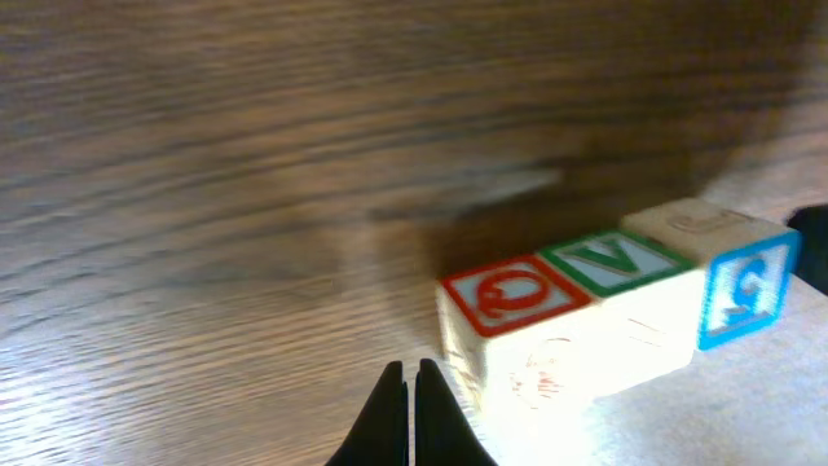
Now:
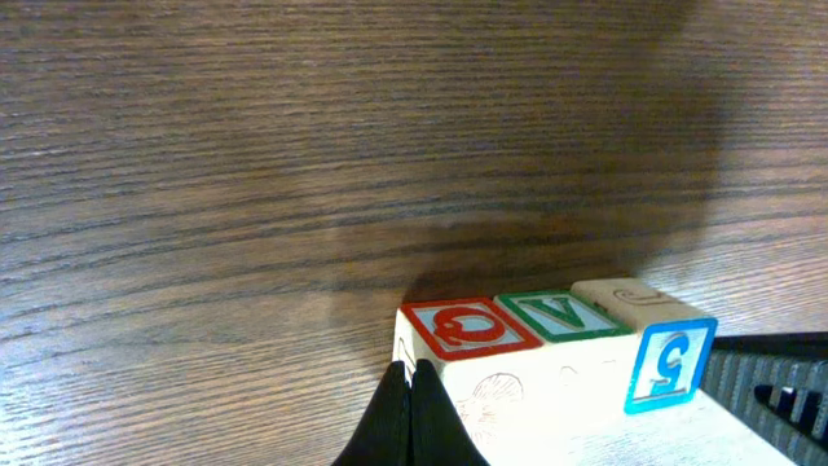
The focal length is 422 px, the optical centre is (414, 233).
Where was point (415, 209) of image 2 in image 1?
[472, 125]
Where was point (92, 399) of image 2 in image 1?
[156, 339]
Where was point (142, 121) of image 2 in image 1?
[176, 35]
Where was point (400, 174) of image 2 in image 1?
[454, 85]
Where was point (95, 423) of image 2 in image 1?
[161, 364]
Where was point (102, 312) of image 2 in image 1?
[157, 250]
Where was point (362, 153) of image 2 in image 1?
[413, 63]
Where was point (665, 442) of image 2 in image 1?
[738, 376]
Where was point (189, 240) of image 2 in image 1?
[236, 169]
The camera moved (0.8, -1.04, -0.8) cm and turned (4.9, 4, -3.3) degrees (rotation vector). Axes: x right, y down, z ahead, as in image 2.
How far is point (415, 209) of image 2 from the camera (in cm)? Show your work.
In image 1: (472, 125)
Lens distortion: small
Corrected for the turn = (472, 125) rotated by (-4.9, -4, 3.3) degrees = (446, 166)
Disparity in y = 166 - 209 = -43 px
Pixels from centre = 166 - 233 = -67 px
Depth = (focal length * move down - pixels from centre * move ahead) / disparity = (422 * (-1.04) - (-67) * (-0.8)) / (-43) = (-438.88 - 53.6) / (-43) = -492.48 / (-43) = 11.5 cm
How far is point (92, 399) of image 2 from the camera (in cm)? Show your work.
In image 1: (156, 339)
Lens distortion: small
Corrected for the turn = (156, 339) rotated by (-4.9, -4, 3.3) degrees = (99, 367)
Disparity in y = 367 - 399 = -32 px
Pixels from centre = 367 - 233 = 134 px
Depth = (focal length * move down - pixels from centre * move ahead) / disparity = (422 * (-1.04) - 134 * (-0.8)) / (-32) = (-438.88 - (-107.2)) / (-32) = -331.68 / (-32) = 10.4 cm
